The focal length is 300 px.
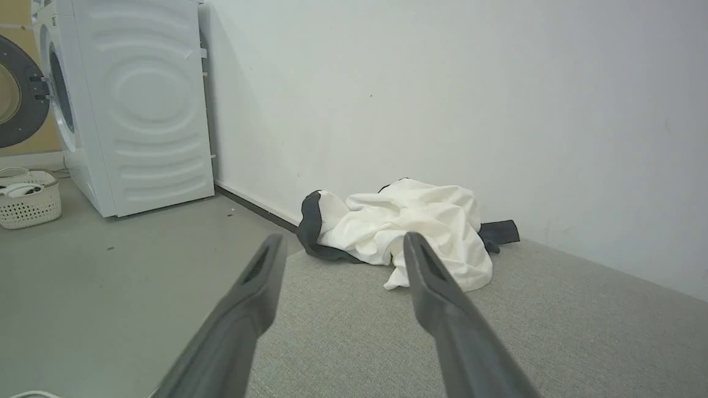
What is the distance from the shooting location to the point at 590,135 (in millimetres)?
558

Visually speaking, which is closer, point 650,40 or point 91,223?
point 650,40

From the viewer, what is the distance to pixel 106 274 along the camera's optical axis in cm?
99.5

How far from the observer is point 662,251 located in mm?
530

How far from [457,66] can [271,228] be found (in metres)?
0.98

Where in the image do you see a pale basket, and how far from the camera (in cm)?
(24,210), 120.1 cm

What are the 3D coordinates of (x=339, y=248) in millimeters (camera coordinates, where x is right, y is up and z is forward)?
(-21, -70, 426)

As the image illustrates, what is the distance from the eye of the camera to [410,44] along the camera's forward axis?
73.9 cm

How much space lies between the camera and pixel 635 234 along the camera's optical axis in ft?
1.81

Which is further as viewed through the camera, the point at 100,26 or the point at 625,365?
the point at 100,26

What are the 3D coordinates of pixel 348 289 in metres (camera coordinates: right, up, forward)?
(-0.007, -0.112, 0.373)

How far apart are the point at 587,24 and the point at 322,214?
0.57 meters

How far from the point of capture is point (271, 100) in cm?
115.1

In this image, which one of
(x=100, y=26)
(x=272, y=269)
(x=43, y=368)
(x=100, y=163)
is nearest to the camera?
(x=272, y=269)

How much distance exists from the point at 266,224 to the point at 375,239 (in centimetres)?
105.8

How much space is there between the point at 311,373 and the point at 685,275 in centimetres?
68.3

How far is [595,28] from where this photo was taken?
511 millimetres

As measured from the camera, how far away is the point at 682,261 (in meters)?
0.51
